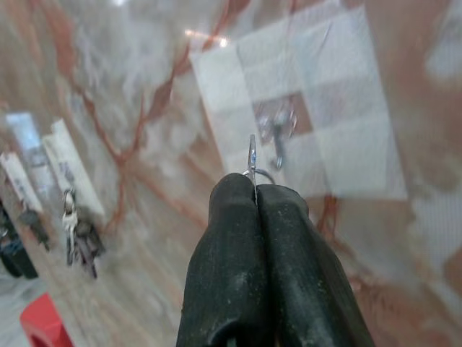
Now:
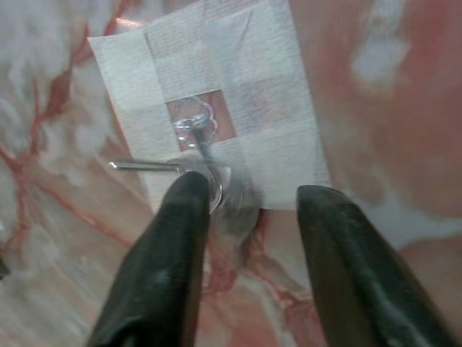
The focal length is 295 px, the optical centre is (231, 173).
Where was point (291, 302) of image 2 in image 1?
[359, 287]
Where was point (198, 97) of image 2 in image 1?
[280, 98]
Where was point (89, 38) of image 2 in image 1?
[189, 54]
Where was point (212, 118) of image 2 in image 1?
[292, 116]
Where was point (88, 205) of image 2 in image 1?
[177, 193]
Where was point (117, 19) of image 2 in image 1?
[214, 37]
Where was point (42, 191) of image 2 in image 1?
[139, 181]
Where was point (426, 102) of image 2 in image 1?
out of view
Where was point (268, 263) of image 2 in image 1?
[339, 248]
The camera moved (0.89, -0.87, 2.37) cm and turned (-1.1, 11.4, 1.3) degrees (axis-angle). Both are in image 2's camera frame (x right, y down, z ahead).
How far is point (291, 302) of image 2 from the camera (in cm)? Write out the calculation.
Same point in image 1: (359, 287)
Lens distortion: small
Corrected for the turn = (359, 287) rotated by (1.1, -11.4, -1.3) degrees = (296, 272)
Disparity in y = 272 − 302 = -30 px
Pixels from centre = 272 − 173 = 99 px
Depth = (focal length × move down − pixels from centre × move ahead) ÷ disparity = (295 × (-0.87) − 99 × 2.37) ÷ (-30) = (-256.65 − 234.63) ÷ (-30) = -491.28 ÷ (-30) = 16.4 cm
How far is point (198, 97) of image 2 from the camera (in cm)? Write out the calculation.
Same point in image 1: (280, 98)
Lens distortion: small
Corrected for the turn = (280, 98) rotated by (1.1, -11.4, -1.3) degrees = (219, 92)
Disparity in x = 219 − 198 = 21 px
Pixels from centre = 219 − 231 = -12 px
Depth = (focal length × move right − pixels from centre × move ahead) ÷ disparity = (295 × 0.89 − (-12) × 2.37) ÷ 21 = (262.55 − (-28.44)) ÷ 21 = 290.99 ÷ 21 = 13.9 cm
